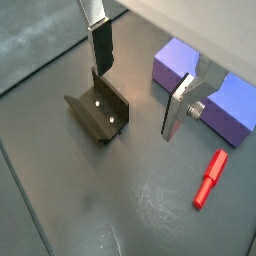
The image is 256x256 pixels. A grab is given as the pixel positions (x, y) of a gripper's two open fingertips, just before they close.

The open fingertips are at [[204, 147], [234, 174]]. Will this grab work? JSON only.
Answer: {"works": true}

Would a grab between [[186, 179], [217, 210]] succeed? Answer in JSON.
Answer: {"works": true}

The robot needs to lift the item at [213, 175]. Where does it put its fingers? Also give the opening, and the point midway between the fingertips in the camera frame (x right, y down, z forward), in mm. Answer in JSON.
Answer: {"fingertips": [[198, 169], [220, 190]], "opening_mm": 45, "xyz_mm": [159, 74, 294]}

